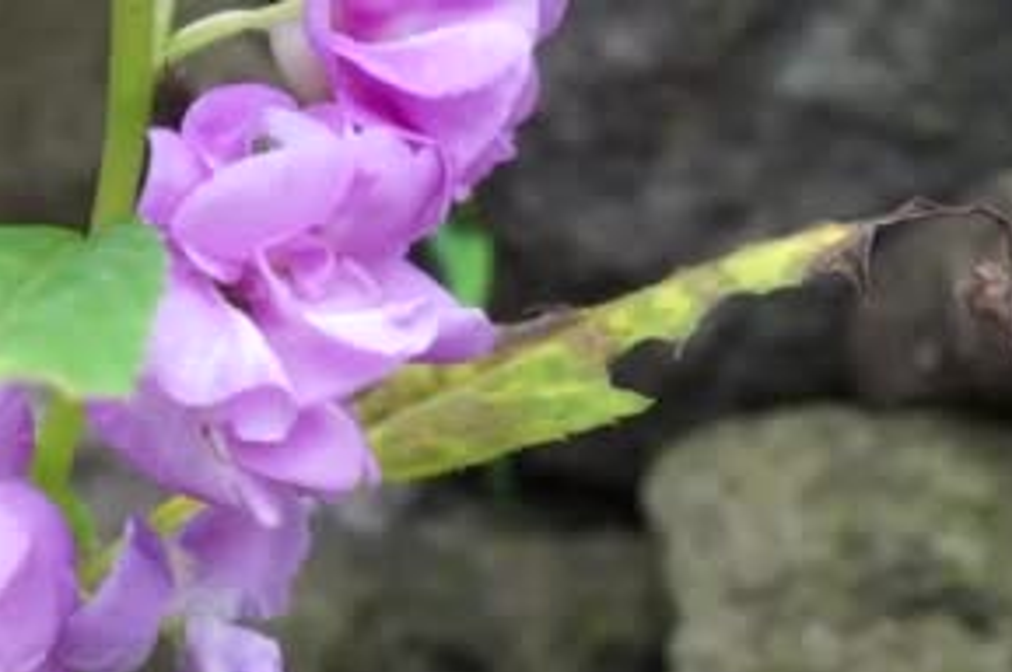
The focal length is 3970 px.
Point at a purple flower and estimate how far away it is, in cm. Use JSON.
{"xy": [281, 299], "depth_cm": 35.2}
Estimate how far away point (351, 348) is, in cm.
35.0
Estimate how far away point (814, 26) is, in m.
0.59
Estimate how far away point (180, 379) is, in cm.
34.4
